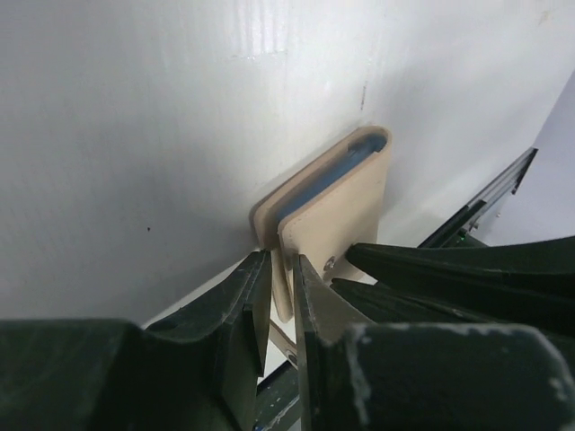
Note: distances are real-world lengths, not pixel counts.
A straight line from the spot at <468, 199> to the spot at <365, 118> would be 32 cm long.
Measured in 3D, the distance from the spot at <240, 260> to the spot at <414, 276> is 9 cm.
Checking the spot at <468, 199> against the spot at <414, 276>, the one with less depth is the spot at <414, 276>.
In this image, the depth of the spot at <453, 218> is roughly 42 cm.
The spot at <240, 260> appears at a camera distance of 16 cm.
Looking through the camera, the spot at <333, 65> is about 13 cm away.
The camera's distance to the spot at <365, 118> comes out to 17 cm.
